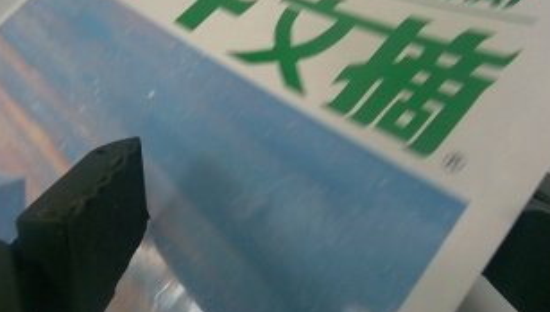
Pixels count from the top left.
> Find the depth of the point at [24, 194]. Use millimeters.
120
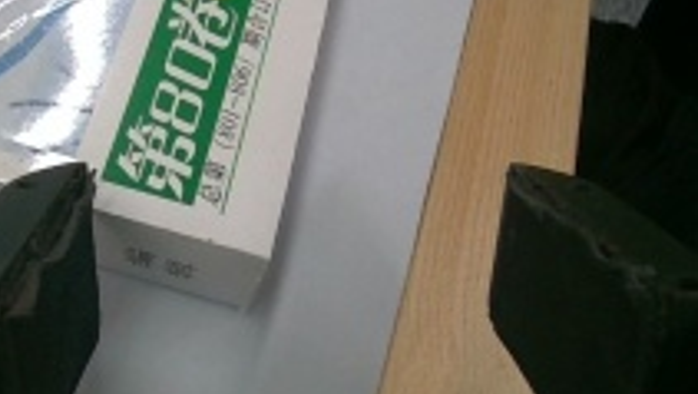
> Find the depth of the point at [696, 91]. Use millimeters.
418
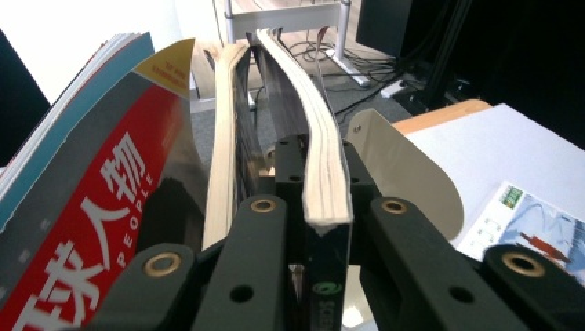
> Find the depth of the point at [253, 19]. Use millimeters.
1726
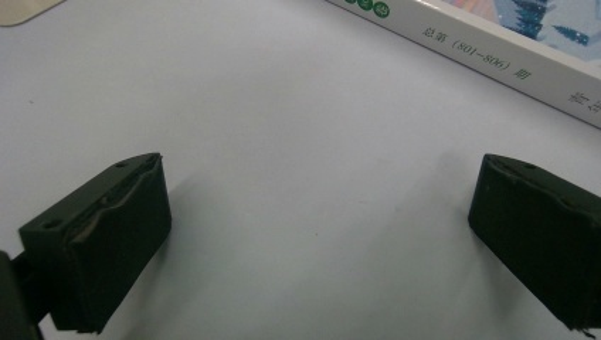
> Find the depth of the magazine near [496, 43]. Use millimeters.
106
